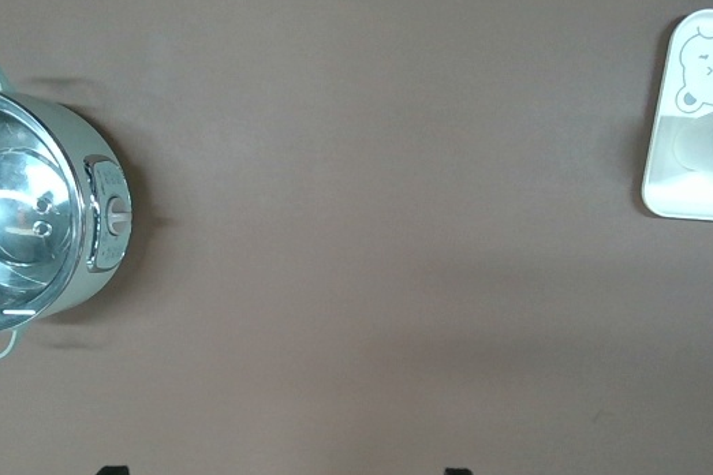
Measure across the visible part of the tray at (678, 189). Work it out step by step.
Physical span ≈ 22.4 cm
Edges: (696, 11), (696, 219)
Span in the image = 219 − 11 = 208 px
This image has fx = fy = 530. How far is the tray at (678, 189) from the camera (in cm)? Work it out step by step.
Depth = focal length × physical span ÷ span in the image = 530 × 22.4 ÷ 208 = 57.1 cm
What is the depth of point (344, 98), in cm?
60.5
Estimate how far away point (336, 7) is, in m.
0.59
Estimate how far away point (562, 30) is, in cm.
58.3
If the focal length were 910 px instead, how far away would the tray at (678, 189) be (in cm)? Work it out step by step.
Depth = focal length × physical span ÷ span in the image = 910 × 22.4 ÷ 208 = 98.0 cm
